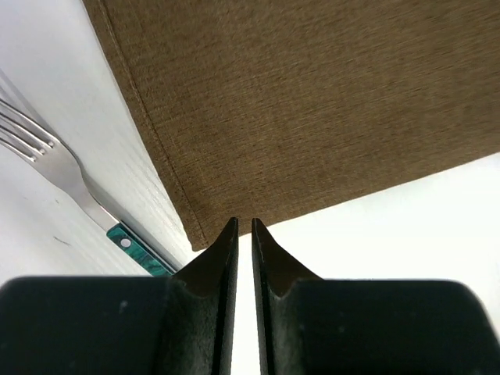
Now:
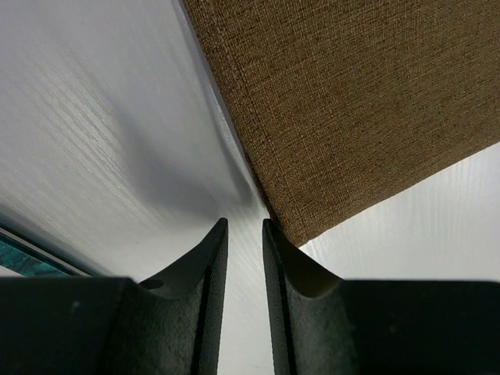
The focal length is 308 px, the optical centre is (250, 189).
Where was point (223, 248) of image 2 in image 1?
on the gripper
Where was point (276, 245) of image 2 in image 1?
on the gripper
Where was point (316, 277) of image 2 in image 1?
on the gripper
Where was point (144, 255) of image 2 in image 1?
hidden
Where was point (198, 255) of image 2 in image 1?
on the gripper
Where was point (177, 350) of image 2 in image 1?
on the gripper
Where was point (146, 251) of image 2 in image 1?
hidden
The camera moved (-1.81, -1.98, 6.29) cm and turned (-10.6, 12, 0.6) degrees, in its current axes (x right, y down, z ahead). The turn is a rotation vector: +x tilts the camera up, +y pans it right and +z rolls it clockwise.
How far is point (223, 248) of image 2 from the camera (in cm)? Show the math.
Match in image 1: it moves with the camera, so can't triangulate
Estimated depth: about 11.7 cm
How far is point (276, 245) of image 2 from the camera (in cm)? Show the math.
Match in image 1: it moves with the camera, so can't triangulate
Estimated depth: about 10.7 cm
